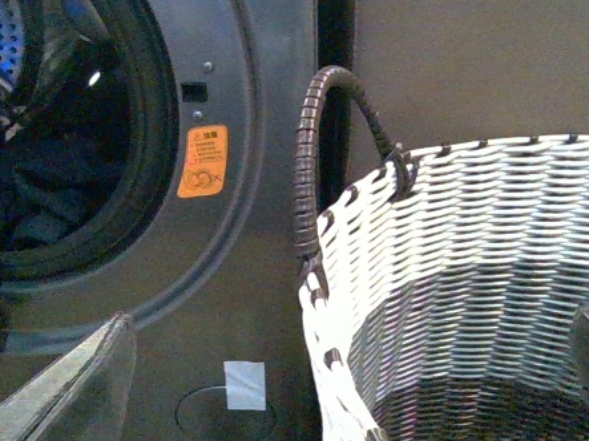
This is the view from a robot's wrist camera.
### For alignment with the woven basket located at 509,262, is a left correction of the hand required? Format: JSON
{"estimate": false}

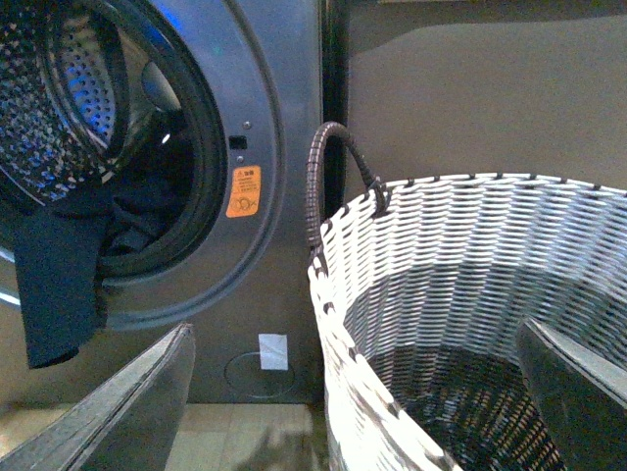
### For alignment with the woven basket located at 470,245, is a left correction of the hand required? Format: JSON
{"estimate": false}

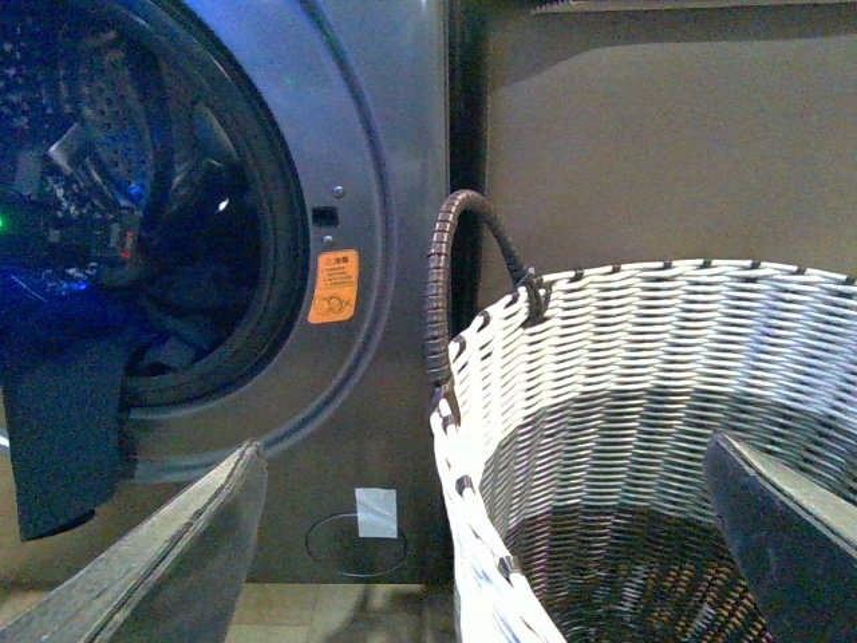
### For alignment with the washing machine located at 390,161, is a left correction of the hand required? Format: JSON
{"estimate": true}

